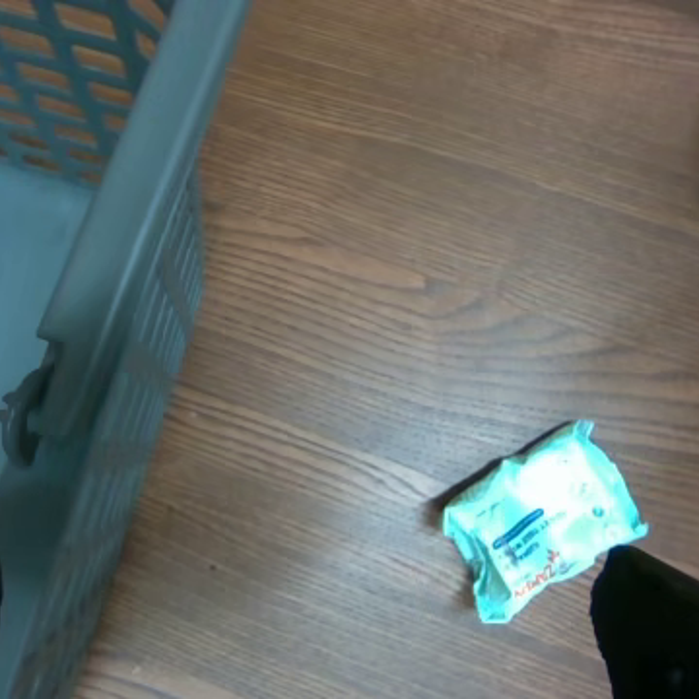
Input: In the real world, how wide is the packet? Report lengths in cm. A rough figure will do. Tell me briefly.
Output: The breadth of the packet is about 7 cm.
